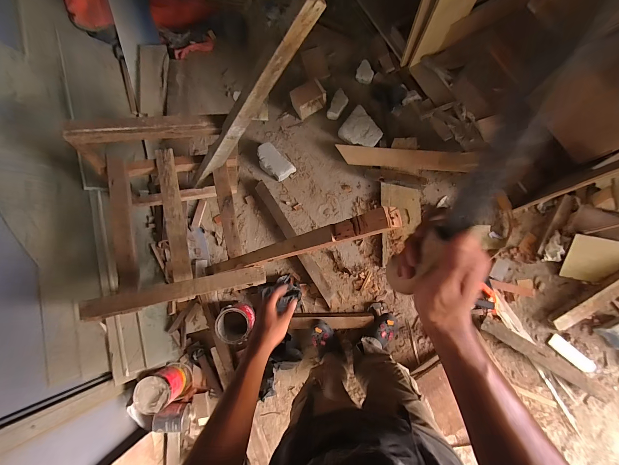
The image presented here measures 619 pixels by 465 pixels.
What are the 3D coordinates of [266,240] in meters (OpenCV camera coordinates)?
(-0.221, 0.042, 1.388)

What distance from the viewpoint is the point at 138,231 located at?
1.345 m

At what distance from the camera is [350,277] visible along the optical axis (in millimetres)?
1317

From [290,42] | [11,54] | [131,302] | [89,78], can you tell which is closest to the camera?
[290,42]

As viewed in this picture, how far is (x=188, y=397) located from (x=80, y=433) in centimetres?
39.3

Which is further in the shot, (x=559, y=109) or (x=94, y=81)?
(x=94, y=81)

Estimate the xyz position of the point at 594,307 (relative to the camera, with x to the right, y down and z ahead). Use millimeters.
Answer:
(1230, 324, 1163)

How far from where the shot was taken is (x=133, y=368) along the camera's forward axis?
1170mm

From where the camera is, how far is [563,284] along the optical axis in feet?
3.906

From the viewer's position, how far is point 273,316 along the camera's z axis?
1.756 ft

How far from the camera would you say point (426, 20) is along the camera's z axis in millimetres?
1241

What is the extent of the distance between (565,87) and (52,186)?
2.339 meters

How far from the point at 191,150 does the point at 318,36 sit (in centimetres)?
93.1

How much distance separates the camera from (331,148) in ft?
4.688

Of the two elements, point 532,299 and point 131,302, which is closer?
point 131,302

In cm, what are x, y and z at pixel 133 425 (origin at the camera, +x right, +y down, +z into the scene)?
(-77.8, 84.8, 118.7)

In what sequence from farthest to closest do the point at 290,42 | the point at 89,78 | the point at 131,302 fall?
the point at 89,78, the point at 131,302, the point at 290,42

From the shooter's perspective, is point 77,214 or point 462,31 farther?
point 462,31

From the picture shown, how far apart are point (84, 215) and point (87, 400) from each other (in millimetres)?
757

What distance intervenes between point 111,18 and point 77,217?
1.231 m

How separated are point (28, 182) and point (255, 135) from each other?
98.1 cm

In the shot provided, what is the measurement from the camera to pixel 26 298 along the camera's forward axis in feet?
3.186

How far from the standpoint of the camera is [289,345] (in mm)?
1162
